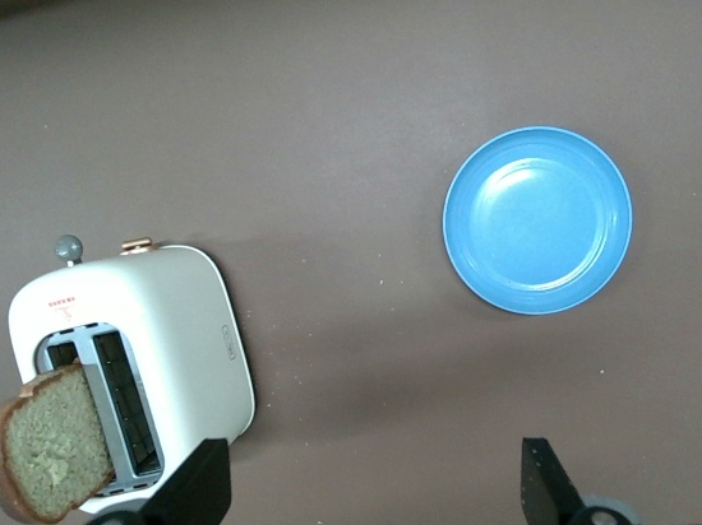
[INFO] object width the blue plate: 19.6 cm
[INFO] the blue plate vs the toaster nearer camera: the toaster
